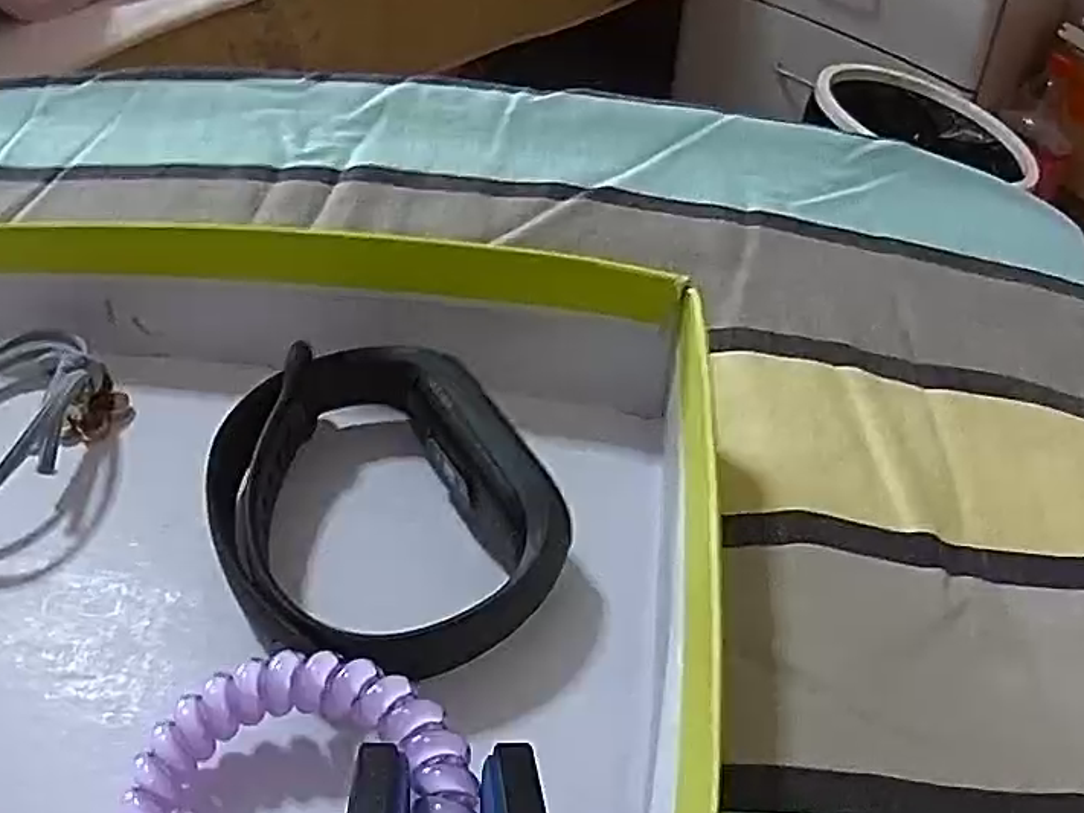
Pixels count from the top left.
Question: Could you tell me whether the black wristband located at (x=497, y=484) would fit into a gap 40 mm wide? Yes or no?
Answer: no

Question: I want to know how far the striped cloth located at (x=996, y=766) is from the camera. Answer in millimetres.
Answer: 136 mm

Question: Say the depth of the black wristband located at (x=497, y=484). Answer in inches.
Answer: 6.1 in

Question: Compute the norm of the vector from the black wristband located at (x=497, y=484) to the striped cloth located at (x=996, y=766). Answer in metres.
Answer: 0.099 m

